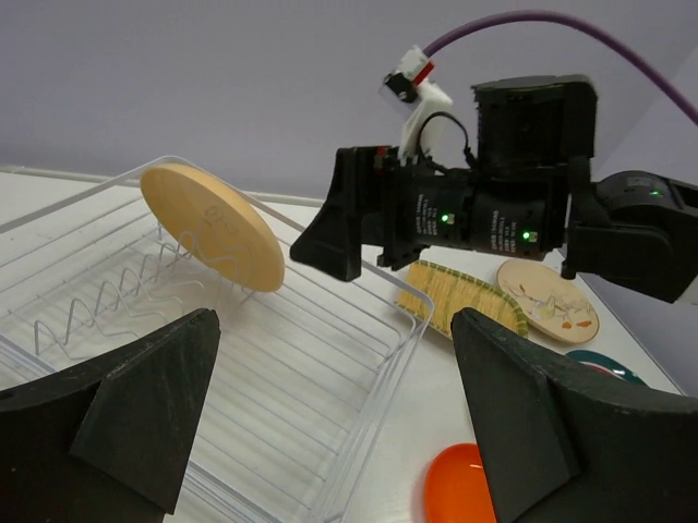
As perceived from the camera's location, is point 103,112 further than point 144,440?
Yes

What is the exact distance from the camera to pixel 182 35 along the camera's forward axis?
22.29 inches

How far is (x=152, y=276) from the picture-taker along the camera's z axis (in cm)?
54.9

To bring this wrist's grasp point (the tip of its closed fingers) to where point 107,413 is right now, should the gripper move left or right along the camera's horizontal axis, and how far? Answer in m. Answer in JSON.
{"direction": "left", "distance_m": 0.042}

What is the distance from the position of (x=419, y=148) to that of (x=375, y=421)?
0.324 meters

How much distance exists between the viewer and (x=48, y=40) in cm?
53.3

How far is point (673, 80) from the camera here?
824 mm

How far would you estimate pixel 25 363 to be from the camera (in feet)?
1.348

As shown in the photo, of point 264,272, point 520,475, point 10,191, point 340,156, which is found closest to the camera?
point 520,475

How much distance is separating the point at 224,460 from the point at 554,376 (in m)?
0.403

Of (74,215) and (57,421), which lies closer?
(57,421)

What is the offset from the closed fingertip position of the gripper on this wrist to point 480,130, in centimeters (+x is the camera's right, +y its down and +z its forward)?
(8.8, -10.4, 12.3)

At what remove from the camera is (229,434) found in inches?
17.02

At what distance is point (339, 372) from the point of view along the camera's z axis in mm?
533

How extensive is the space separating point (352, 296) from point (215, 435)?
0.934 feet

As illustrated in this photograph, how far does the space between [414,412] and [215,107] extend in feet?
1.726

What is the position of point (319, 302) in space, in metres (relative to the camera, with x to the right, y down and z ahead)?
(-0.047, 0.049, 0.610)

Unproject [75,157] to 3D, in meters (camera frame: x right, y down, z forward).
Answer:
(-0.424, -0.169, 0.647)

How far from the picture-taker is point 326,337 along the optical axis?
0.568 meters

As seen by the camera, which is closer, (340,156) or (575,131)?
(575,131)

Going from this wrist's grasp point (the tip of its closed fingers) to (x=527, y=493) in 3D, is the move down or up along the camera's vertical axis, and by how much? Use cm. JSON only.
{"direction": "down", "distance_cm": 3.1}

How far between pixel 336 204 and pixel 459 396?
36.7cm

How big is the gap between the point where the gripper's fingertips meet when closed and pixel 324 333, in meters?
0.428

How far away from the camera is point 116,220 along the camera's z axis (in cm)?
60.1

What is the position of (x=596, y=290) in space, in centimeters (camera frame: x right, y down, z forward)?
(54.6, 5.1, 94.8)

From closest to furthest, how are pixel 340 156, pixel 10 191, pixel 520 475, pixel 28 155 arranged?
1. pixel 520 475
2. pixel 340 156
3. pixel 10 191
4. pixel 28 155

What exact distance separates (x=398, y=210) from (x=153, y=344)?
9.38 inches
